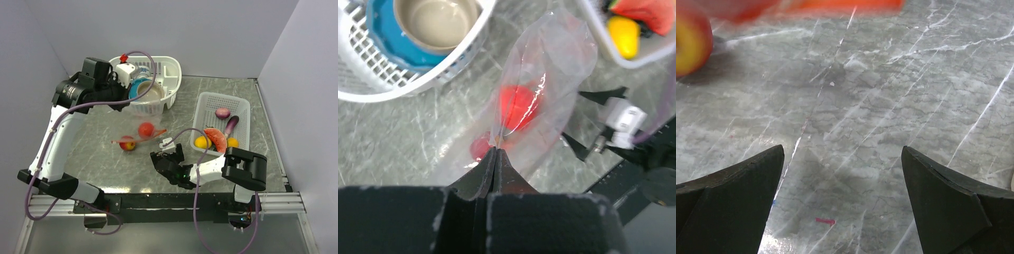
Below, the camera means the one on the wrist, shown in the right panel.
### Work out how far left or right the apple @ (688, 45) is from the claw.
(A) left: 0.137 meters
(B) right: 0.137 meters
A

### Please estimate how far the apple @ (688, 45) lies ahead of the gripper tips along its pointing axis.
(A) 0.148 meters
(B) 0.248 meters
(C) 0.088 meters
(D) 0.052 meters
C

